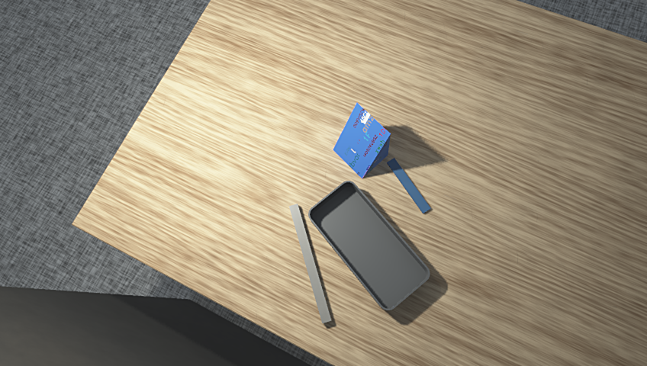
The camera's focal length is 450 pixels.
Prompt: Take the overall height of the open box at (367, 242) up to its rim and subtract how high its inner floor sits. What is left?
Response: 3.2 centimeters

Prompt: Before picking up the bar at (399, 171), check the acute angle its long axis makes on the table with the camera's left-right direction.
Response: 58 deg

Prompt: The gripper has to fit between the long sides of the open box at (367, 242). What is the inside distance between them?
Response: 9.9 centimeters

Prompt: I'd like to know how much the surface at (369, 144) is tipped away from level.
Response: 58 deg

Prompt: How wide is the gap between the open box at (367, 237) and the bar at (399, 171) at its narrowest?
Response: 6.3 centimeters

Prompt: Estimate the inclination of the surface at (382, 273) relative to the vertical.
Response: 90 deg

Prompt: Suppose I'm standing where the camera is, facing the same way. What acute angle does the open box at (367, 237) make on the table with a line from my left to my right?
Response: 51 deg

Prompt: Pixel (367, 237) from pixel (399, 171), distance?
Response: 13.8 centimeters

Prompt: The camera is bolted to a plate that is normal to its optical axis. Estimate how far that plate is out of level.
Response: 17 deg

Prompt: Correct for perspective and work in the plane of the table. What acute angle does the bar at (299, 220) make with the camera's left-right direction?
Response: 73 deg

